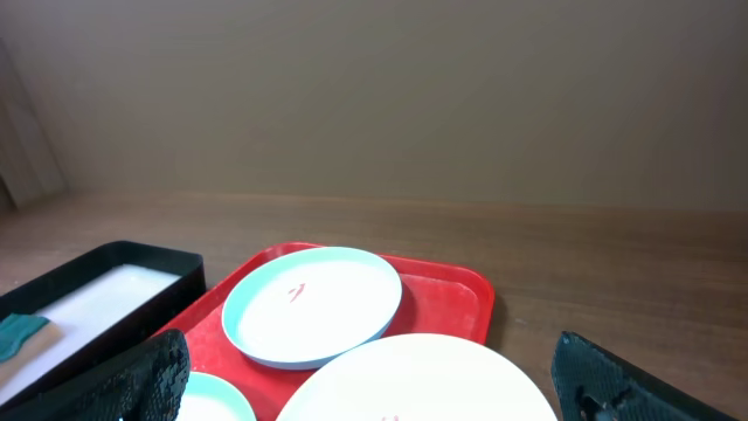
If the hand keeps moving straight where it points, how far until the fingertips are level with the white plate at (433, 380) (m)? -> Approximately 0.135 metres
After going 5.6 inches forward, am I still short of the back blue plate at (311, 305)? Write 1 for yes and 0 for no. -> 1
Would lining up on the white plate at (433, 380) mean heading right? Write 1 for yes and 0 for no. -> 1
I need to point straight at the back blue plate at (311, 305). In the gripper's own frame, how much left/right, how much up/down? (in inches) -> 2.5 inches to the left; 7.5 inches down
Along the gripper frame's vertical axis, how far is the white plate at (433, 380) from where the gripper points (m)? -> 0.165 metres down
